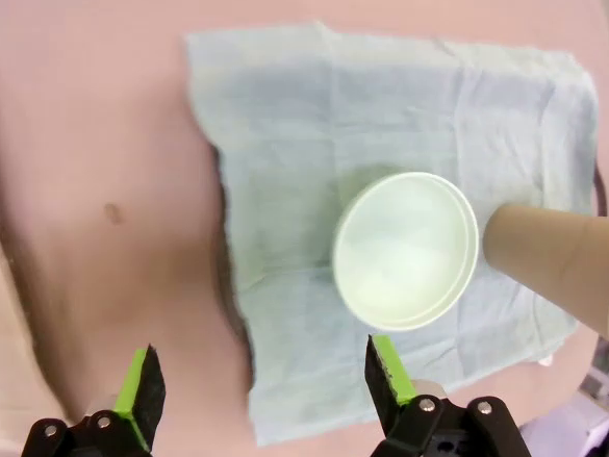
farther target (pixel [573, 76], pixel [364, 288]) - pixel [573, 76]
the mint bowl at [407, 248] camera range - 264 mm
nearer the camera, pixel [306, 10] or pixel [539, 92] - pixel [306, 10]
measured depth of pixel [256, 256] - 277 mm
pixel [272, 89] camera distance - 249 mm
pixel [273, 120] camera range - 262 mm
